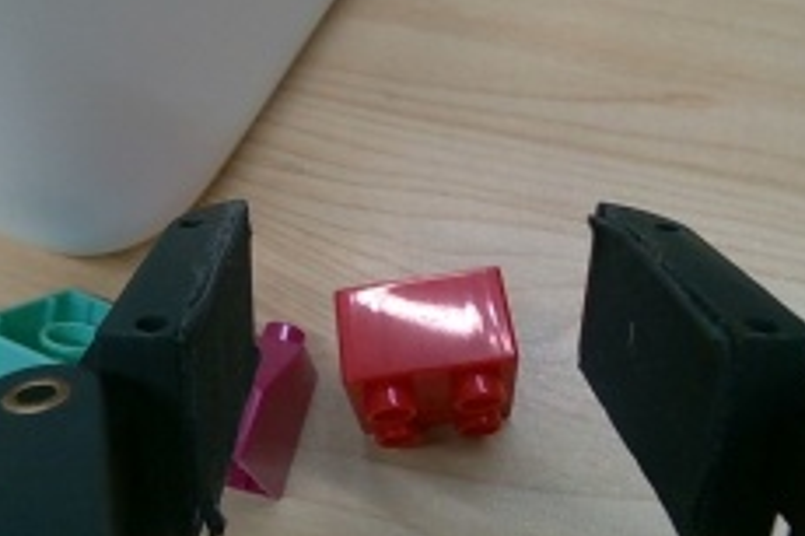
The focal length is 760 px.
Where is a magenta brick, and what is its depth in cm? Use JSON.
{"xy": [271, 408], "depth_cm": 13.7}
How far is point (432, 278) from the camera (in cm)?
13.9
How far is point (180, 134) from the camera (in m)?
0.17
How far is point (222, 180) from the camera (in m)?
0.20
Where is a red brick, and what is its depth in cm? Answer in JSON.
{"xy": [425, 348], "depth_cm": 12.9}
